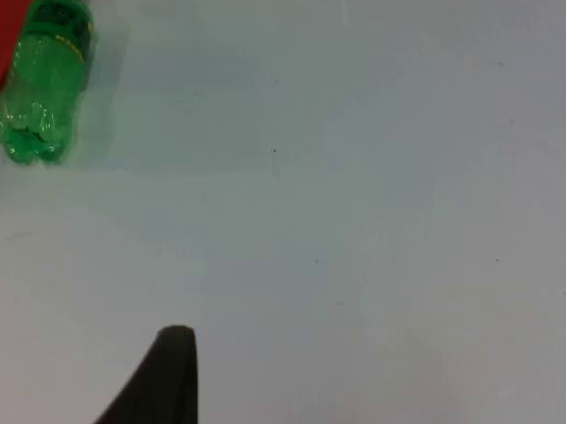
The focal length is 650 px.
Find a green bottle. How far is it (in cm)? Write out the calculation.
Location: (35, 107)
Edge pixels: (14, 56), (85, 72)
Size in the image = √((85 − 14)² + (72 − 56)²) = 73 px
Real size ≈ 6.0 cm
Distance = focal length × real size / size in the image = 650 × 6.0 / 73 = 53.4 cm
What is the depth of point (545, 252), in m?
0.462
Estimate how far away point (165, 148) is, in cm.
54.3
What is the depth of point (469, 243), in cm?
46.9
